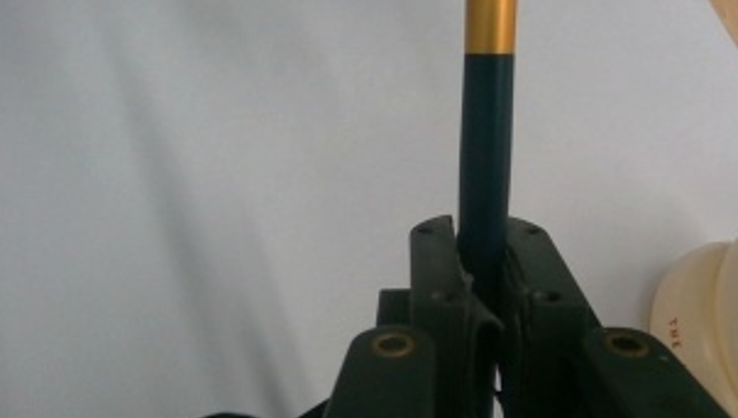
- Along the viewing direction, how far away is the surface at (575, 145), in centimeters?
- 24.8 cm
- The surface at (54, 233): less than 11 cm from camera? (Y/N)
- N
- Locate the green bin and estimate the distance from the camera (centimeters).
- Not in view
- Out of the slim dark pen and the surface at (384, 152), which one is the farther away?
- The surface at (384, 152)
